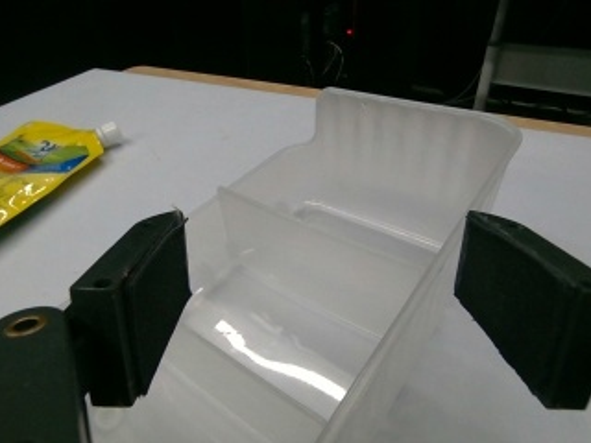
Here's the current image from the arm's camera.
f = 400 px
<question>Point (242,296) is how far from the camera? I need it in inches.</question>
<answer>Estimated at 9.6 inches.</answer>
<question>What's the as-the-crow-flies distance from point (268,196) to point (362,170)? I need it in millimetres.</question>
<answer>67 millimetres or so.</answer>
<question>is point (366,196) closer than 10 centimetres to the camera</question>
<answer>no</answer>
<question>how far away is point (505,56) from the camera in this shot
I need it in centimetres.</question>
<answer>145.9 centimetres, roughly.</answer>
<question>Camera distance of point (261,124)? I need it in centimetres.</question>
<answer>Approximately 43.2 centimetres.</answer>
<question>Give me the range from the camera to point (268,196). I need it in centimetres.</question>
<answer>Depth: 27.8 centimetres.</answer>
